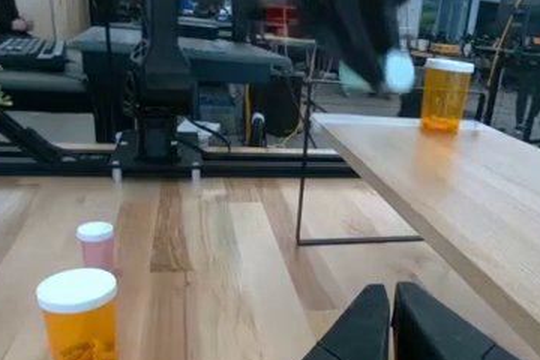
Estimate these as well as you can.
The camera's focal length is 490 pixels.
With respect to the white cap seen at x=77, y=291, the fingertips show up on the right side of the frame.
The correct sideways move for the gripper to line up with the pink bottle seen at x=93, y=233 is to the left.
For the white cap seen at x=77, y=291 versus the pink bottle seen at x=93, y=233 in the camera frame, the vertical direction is down.
